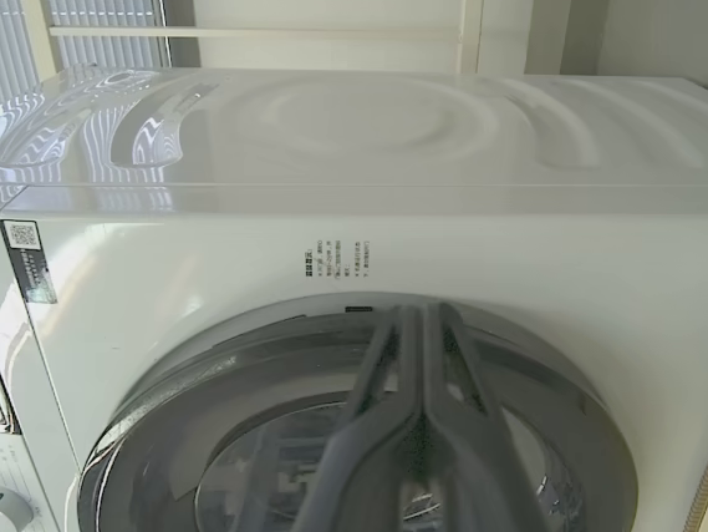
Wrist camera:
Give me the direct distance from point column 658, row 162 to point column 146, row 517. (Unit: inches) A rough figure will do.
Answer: 18 inches
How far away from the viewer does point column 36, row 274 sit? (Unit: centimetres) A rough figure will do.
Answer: 40 centimetres
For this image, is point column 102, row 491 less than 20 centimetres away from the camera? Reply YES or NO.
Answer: NO
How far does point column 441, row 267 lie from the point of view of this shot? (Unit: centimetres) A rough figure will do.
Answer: 40 centimetres
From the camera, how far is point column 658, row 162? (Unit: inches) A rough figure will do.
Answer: 17 inches
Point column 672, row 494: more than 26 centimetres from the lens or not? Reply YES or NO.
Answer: YES
